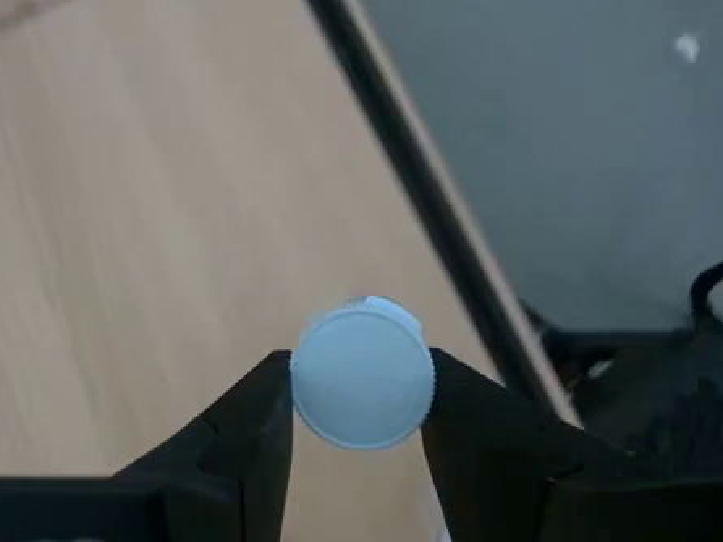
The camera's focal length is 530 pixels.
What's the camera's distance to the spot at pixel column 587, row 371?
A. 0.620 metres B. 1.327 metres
A

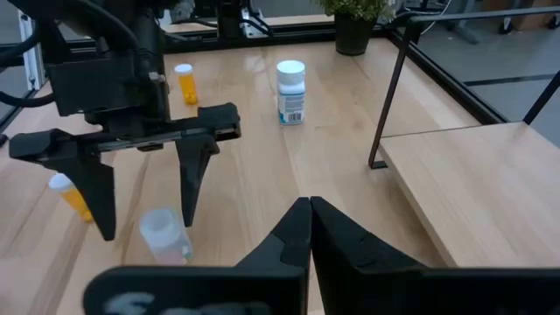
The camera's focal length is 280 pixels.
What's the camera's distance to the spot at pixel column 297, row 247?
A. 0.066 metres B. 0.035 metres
A

